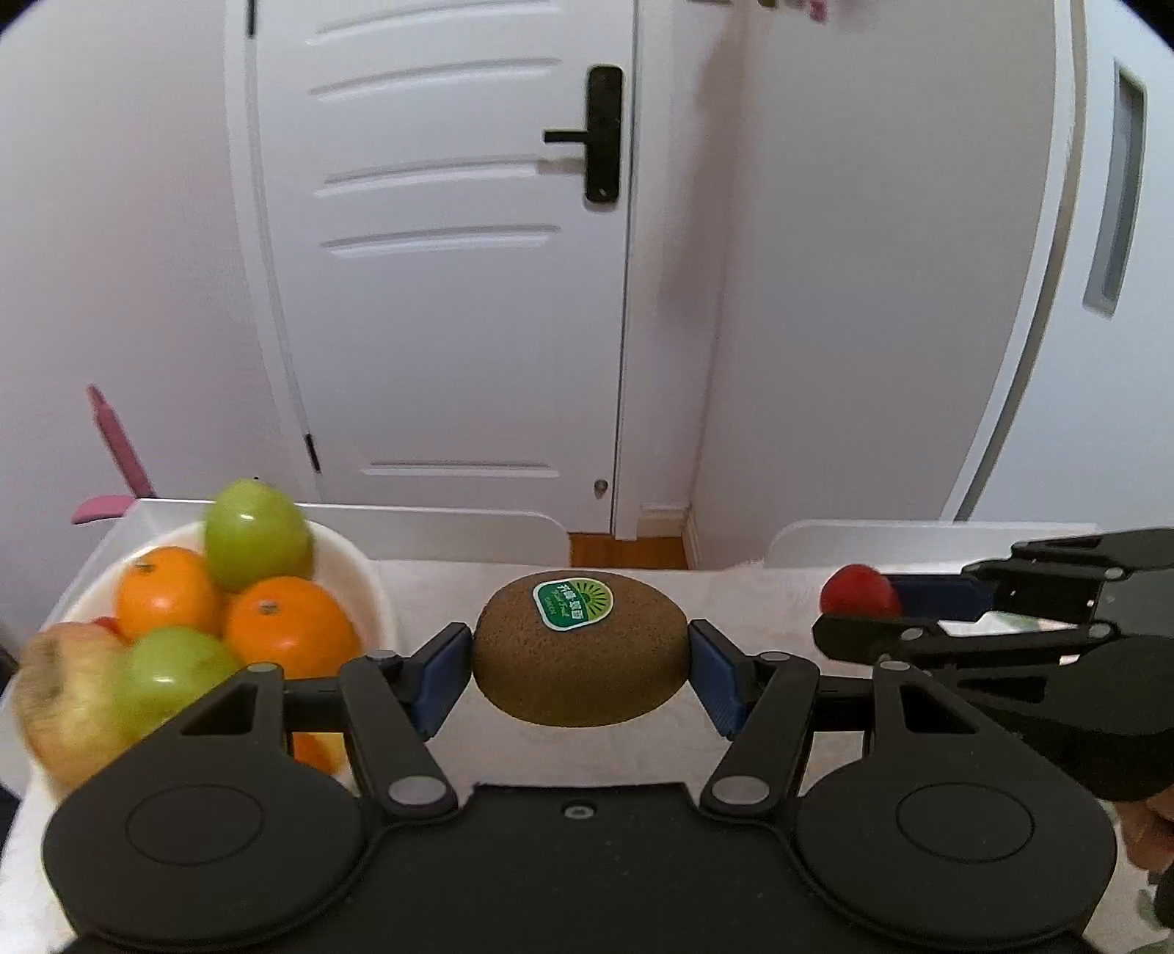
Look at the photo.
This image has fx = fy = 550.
If the robot picked up the brown kiwi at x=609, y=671, would it need to carry it left or right to reach the small red fruit at x=853, y=591? Right.
The small red fruit at x=853, y=591 is where the smooth white bowl at x=344, y=571 has to end up. Which way does it move, left or right? Right.
Is the brown kiwi broader than 1 inch? Yes.
Which way must the green apple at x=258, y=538 move to reach the brown kiwi, left or right? Right.
Seen from the camera, does the brown kiwi appear closer or farther than the green apple? Closer.
